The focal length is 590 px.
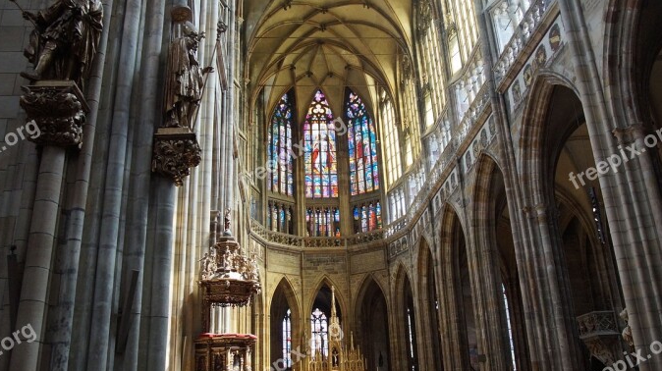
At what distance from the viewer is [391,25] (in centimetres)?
3140

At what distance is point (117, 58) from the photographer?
23.4ft

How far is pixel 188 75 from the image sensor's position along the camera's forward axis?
7.49 metres

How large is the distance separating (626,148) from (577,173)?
34.7 feet

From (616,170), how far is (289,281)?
23740 millimetres

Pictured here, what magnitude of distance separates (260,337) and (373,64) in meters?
17.0

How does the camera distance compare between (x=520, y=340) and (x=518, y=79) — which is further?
(x=520, y=340)

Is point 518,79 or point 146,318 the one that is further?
point 518,79

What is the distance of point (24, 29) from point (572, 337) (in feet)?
44.7

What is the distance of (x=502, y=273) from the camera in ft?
97.9

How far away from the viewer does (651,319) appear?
10.7 metres

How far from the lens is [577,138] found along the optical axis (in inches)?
818

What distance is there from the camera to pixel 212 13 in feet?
47.9

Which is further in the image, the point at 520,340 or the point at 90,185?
the point at 520,340

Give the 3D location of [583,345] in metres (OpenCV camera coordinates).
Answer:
(9.03, 5.74, 21.16)

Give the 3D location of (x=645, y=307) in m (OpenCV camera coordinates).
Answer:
(5.71, 2.22, 10.79)

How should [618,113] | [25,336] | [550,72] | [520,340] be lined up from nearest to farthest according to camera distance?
[25,336]
[618,113]
[550,72]
[520,340]

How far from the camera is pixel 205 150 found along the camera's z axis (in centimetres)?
1281

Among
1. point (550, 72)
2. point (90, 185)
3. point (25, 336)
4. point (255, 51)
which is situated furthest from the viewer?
point (255, 51)

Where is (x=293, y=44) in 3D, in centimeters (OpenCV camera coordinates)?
(-222, -825, 3437)

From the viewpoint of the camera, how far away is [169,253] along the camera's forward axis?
723 cm

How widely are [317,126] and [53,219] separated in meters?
32.7

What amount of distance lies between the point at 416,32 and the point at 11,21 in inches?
987
